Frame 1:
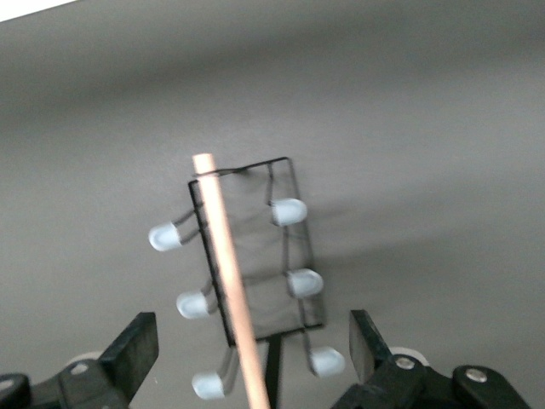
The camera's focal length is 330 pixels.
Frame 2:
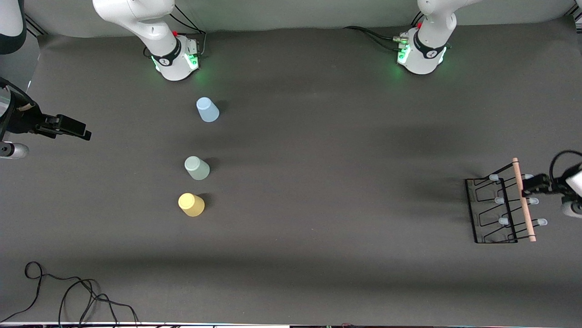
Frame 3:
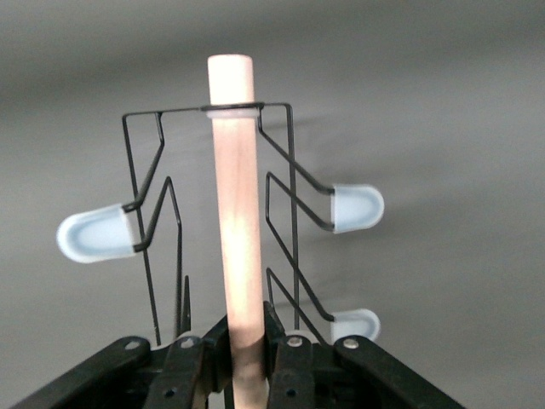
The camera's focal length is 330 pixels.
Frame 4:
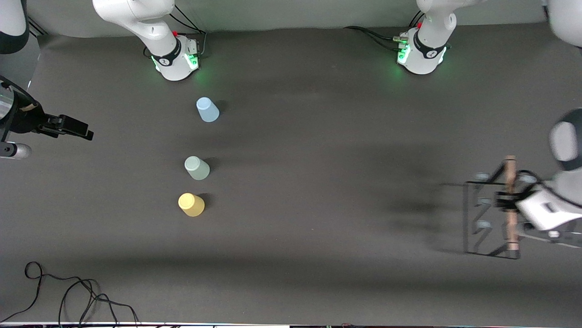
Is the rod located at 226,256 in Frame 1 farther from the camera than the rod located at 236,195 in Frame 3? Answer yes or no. yes
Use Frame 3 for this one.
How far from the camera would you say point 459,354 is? ~45.8 cm
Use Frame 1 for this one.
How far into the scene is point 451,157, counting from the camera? ~41.4 cm
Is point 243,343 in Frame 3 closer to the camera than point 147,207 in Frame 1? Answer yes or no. yes
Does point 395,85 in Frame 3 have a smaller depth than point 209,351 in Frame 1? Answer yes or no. yes
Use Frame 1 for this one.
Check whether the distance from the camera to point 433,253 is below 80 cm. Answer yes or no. yes
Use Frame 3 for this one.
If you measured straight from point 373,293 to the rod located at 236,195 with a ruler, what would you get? ~37.6 cm
